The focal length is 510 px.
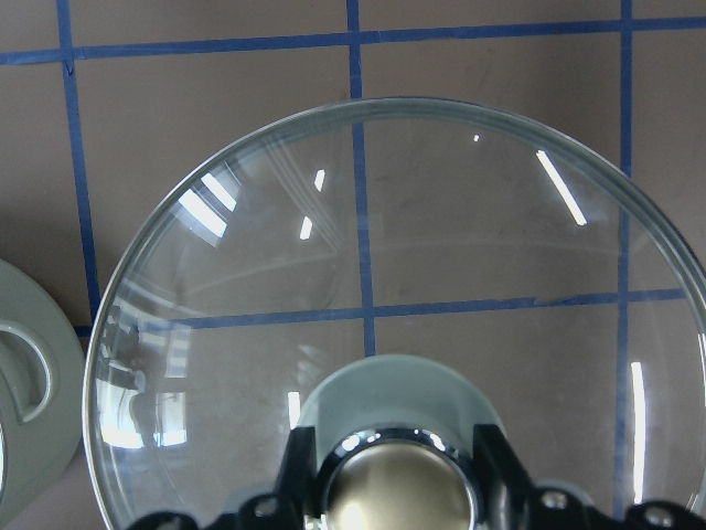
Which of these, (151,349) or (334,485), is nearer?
(334,485)

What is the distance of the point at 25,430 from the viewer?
0.354m

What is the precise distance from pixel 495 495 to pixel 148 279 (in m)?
0.157

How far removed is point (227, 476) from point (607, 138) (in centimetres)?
40.9

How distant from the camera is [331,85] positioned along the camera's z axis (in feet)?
1.430

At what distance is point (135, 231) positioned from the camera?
0.447 meters

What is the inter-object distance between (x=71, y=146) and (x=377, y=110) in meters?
0.353

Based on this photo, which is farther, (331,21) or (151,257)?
(331,21)

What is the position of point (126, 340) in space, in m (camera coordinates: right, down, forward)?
(-0.096, 0.032, 0.209)

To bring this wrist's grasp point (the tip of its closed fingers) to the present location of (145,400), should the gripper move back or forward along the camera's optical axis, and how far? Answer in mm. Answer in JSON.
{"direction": "forward", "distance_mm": 57}

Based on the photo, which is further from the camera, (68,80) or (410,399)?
(68,80)

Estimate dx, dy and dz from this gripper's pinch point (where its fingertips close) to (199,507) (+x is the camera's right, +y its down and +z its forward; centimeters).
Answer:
(-8.4, 5.1, 7.1)

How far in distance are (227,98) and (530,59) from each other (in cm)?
26.2

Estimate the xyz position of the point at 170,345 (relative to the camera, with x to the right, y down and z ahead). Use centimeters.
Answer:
(-8.5, 3.8, 23.0)

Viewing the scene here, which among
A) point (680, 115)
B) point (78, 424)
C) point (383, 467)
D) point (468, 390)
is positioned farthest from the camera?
point (680, 115)

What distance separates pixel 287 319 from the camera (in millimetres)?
374

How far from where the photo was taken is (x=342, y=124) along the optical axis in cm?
19.9

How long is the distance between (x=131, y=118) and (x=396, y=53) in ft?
0.762

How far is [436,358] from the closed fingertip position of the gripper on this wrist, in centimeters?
31.7

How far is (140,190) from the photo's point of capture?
1.450 feet

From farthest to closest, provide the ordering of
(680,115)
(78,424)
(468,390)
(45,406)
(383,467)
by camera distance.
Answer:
(680,115), (78,424), (45,406), (468,390), (383,467)

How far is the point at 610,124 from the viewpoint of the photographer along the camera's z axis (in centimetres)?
44.9

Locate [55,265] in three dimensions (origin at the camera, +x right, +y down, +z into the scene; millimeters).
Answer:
(-268, 3, 448)

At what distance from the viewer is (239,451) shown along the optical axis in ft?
0.836

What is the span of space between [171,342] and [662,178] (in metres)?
0.438

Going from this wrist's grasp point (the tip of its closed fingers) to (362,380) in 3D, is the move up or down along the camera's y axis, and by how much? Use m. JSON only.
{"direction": "up", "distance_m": 0.024}

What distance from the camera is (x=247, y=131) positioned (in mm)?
439
